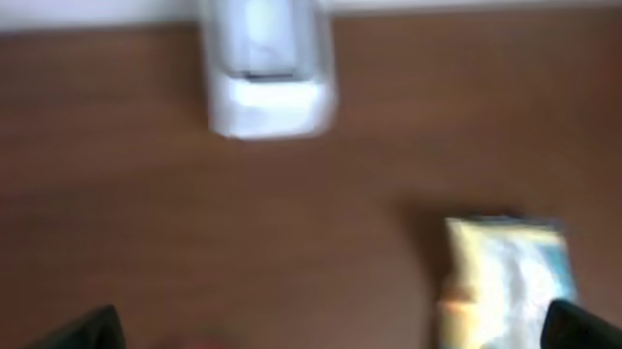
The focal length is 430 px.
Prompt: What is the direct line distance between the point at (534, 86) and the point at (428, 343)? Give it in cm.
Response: about 34.4 centimetres

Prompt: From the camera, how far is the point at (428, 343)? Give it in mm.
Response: about 383 millimetres

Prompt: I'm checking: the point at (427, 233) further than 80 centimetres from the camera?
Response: no

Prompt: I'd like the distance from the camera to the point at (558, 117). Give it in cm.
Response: about 50.9 centimetres

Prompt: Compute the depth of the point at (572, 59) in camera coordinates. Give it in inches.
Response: about 21.7 inches

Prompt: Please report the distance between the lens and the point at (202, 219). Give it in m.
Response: about 0.381 metres

